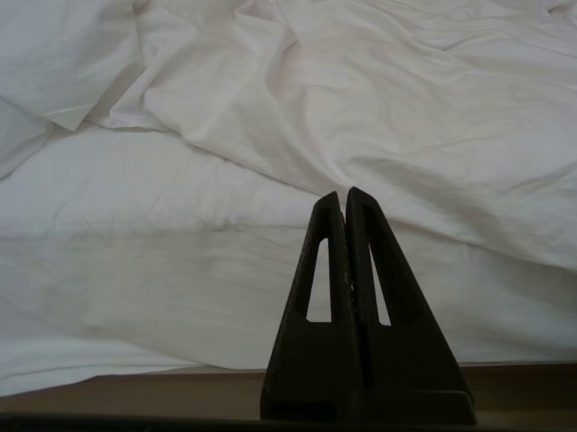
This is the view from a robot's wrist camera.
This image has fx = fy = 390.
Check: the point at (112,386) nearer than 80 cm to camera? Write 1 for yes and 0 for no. 1
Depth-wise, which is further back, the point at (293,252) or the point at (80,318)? the point at (80,318)
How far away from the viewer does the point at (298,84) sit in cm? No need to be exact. 43 cm
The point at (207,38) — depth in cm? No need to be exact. 49 cm
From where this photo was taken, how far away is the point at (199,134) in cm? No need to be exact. 43 cm
